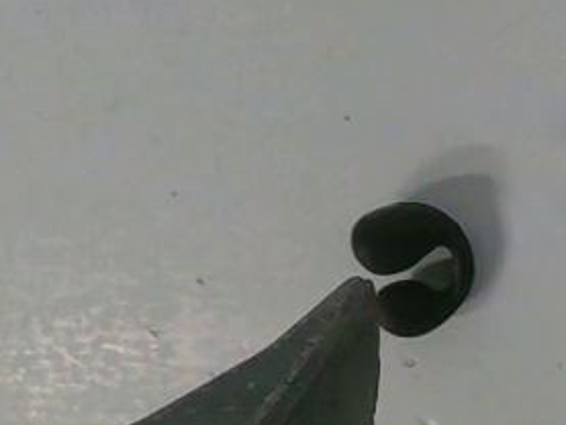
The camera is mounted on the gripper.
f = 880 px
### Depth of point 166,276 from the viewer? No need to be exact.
~21 centimeters

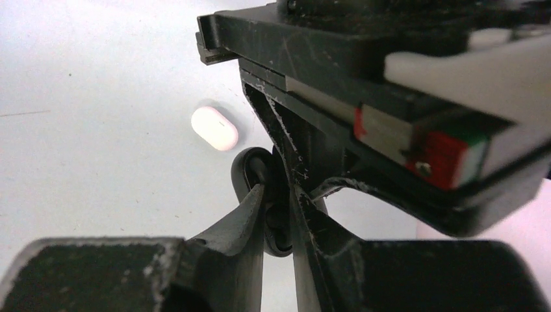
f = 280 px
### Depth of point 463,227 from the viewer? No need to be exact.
~5 centimeters

